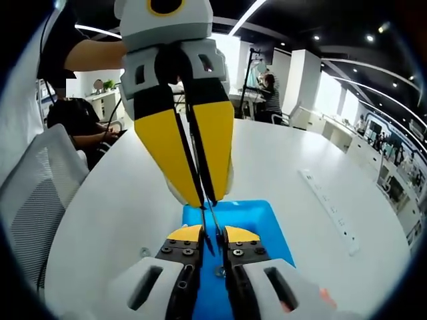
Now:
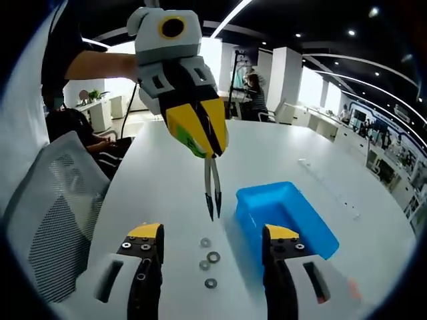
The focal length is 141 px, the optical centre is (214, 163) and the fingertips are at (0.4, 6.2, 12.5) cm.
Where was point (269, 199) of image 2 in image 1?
[244, 218]
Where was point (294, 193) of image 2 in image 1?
[269, 216]
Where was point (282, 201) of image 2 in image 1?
[257, 222]
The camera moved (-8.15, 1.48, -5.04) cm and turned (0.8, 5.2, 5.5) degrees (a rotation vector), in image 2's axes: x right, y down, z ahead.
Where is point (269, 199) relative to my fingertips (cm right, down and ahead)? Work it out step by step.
In image 1: (244, 218)
Lens distortion: too large to triangulate
Depth by eye ≈ 25.3 cm
Right of the camera ≈ 10.8 cm
Down from the camera ≈ 7.1 cm
From the fingertips = (right, down, depth) − fingertips = (10.8, 7.1, 25.3) − (0.4, 6.2, 12.5) = (10.4, 0.9, 12.8) cm
Between the fingers? no
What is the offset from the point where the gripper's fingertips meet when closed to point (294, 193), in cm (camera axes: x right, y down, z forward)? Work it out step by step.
In image 1: (269, 216)
Lens distortion: too large to triangulate
Depth by eye ≈ 23.3 cm
Right of the camera ≈ 15.3 cm
Down from the camera ≈ 5.8 cm
From the fingertips = (right, down, depth) − fingertips = (15.3, 5.8, 23.3) − (0.4, 6.2, 12.5) = (14.9, -0.4, 10.8) cm
Between the fingers? no
